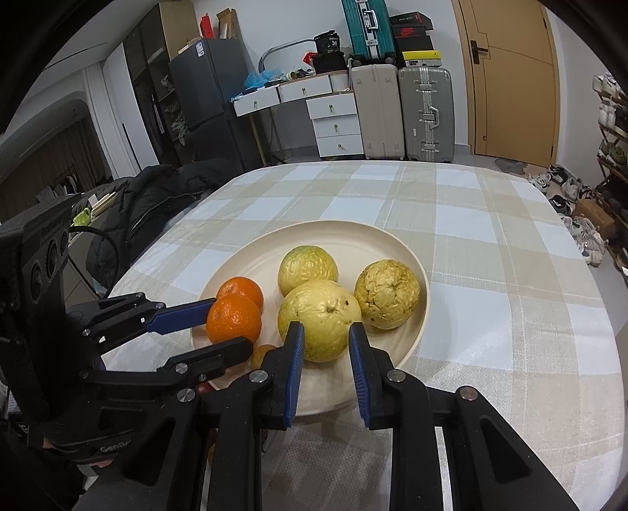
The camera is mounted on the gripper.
distance camera the surface at (441, 128)
(in meters)
=> 1.052 meters
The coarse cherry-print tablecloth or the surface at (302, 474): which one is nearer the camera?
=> I can't find the coarse cherry-print tablecloth in this picture.
Where in the image do you see a checked tablecloth, and how far from the camera (in meters)?
=> (491, 275), 0.197 meters
The surface at (380, 238) and the surface at (165, 178): which is further from the camera?
=> the surface at (165, 178)
